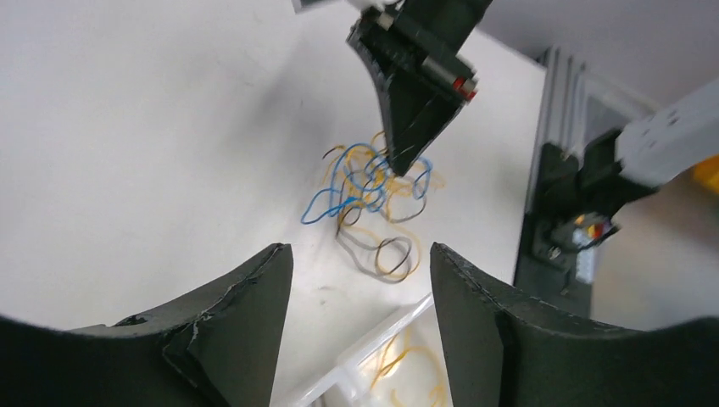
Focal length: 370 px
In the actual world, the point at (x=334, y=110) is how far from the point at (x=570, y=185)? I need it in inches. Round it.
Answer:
Straight line: 13in.
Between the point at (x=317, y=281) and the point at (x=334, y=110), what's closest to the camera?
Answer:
The point at (x=317, y=281) sits closer.
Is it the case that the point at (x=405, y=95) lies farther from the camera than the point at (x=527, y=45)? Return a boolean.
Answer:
False
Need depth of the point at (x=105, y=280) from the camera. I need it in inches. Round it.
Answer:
Depth: 14in.
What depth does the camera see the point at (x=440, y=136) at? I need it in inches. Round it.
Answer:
Depth: 21in.
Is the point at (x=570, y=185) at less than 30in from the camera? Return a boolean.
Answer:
True
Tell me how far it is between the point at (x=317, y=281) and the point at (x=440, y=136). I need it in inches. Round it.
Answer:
About 11in, straight-line.
